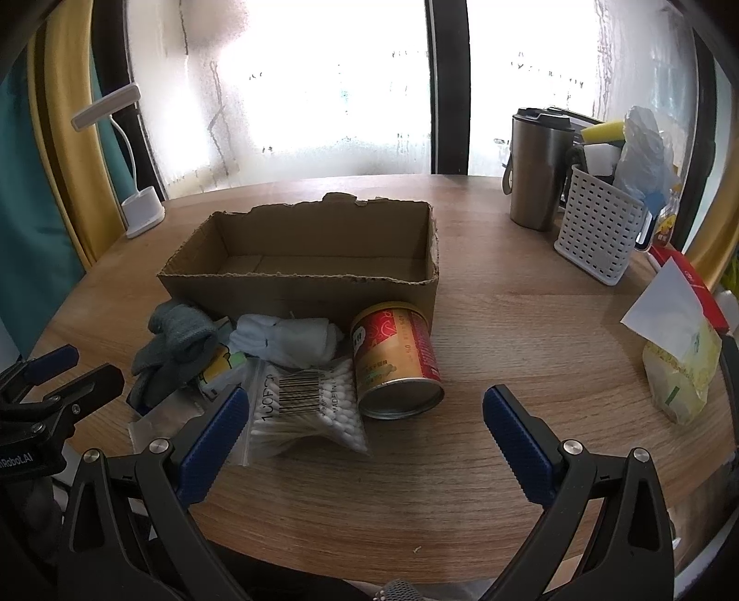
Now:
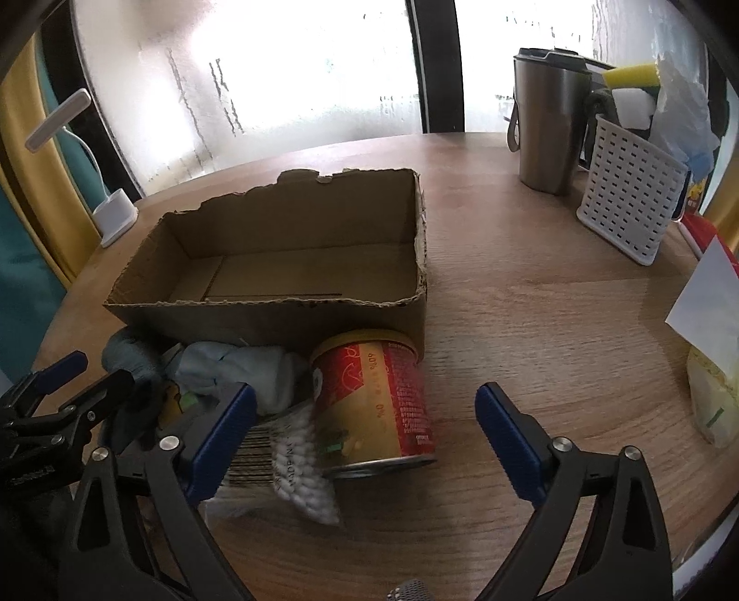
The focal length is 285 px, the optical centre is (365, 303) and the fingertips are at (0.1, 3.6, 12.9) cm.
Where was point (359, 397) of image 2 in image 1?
[393, 340]
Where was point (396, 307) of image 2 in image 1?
[419, 286]
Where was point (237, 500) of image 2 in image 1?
[282, 434]
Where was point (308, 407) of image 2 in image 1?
[347, 361]
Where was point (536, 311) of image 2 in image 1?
[515, 313]
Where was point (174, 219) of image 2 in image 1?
[223, 218]
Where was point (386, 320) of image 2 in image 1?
[410, 298]
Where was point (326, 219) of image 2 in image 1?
[357, 234]
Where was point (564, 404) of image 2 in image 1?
[537, 377]
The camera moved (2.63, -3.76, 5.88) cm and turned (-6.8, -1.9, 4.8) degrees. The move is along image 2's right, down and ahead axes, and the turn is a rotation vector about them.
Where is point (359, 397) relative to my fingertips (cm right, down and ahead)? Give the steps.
Match in image 1: (393, 340)
Lens distortion: small
Corrected for the turn = (393, 340) rotated by (6.8, 1.9, -4.8) degrees = (404, 303)
Shift in y = 303 − 397 = -94 px
Pixels from centre = 303 − 303 = 0 px
Depth = (focal length × move down − pixels from centre × move ahead) ÷ shift = (285 × (-3.76) − 0 × 5.88) ÷ (-94) = (-1071.6 − 0) ÷ (-94) = -1071.6 ÷ (-94) = 11.4 cm
Right of the camera = (x − centre x) × depth ÷ focal length = (359 − 365) × 11.4 ÷ 285 = -0.2 cm
Down from the camera = (y − centre y) × depth ÷ focal length = (397 − 303) × 11.4 ÷ 285 = 3.8 cm
Offset = (right, down, depth) − fingertips = (-0.2, 3.8, 11.4) − (0.1, 3.6, 12.9) = (-0.3, 0.2, -1.5) cm
Between the fingers? yes
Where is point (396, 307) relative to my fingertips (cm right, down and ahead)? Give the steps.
Match in image 1: (419, 286)
Lens distortion: small
Corrected for the turn = (419, 286) rotated by (6.8, 1.9, -4.8) degrees = (427, 246)
Shift in y = 246 − 307 = -61 px
Pixels from centre = 246 − 303 = -57 px
Depth = (focal length × move down − pixels from centre × move ahead) ÷ shift = (285 × (-3.76) − (-57) × 5.88) ÷ (-61) = (-1071.6 − (-335.16)) ÷ (-61) = -736.44 ÷ (-61) = 12.1 cm
Right of the camera = (x − centre x) × depth ÷ focal length = (396 − 365) × 12.1 ÷ 285 = 1.3 cm
Down from the camera = (y − centre y) × depth ÷ focal length = (307 − 303) × 12.1 ÷ 285 = 0.2 cm
Offset = (right, down, depth) − fingertips = (1.3, 0.2, 12.1) − (0.1, 3.6, 12.9) = (1.2, -3.4, -0.8) cm
Between the fingers? no
